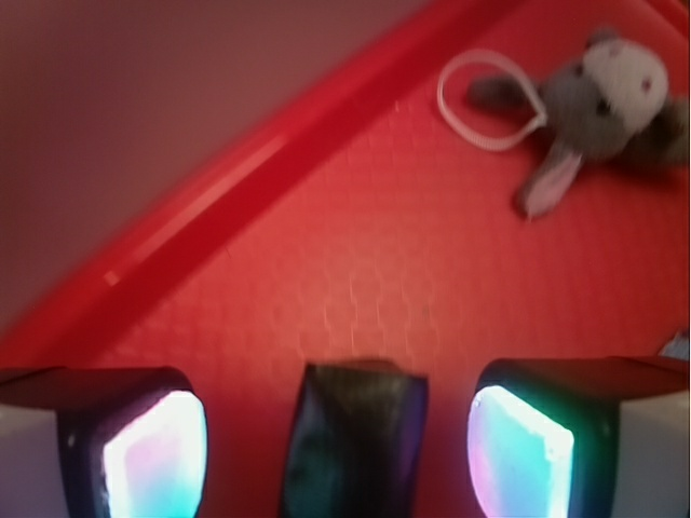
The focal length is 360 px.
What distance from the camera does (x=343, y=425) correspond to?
0.061 metres

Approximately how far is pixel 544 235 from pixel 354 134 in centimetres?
7.9

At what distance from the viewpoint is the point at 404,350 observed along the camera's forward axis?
0.112 m

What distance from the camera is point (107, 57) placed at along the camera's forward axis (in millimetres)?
147

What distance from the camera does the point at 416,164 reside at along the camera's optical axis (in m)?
0.132

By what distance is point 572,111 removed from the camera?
11.2 centimetres

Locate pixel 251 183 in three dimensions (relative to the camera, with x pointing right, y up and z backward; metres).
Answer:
(-0.025, 0.026, -0.117)

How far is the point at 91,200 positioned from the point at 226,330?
0.071m

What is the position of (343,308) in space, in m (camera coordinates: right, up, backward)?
(0.005, -0.014, -0.115)

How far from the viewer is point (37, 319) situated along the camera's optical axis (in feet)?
0.321

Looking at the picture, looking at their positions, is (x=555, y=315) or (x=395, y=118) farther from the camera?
(x=395, y=118)

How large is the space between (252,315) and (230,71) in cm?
10.2

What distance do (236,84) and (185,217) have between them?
0.221 ft

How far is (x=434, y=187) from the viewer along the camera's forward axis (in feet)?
0.424

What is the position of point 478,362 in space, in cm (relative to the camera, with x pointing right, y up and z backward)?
(4.7, -3.1, -11.1)

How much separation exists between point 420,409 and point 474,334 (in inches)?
2.37

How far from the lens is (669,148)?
0.110 metres

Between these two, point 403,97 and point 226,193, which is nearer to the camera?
point 226,193

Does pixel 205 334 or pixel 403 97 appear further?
pixel 403 97

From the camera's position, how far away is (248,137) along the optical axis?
0.387ft

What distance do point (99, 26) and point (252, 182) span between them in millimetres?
123
